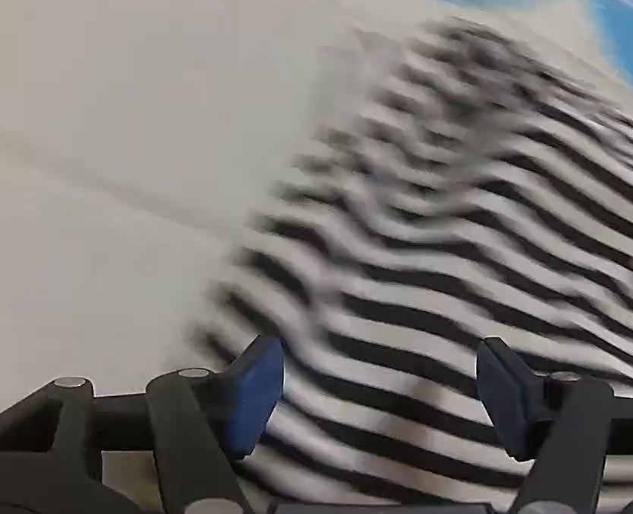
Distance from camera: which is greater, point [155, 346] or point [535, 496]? Point [155, 346].
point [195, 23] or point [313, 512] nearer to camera Point [313, 512].
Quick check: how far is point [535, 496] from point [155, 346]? About 15.5 centimetres.
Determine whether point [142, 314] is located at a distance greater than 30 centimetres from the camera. No.
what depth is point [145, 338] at About 19.3 centimetres.
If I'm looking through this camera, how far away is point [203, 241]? About 21.1 centimetres.
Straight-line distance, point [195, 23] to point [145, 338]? About 14.2 centimetres.
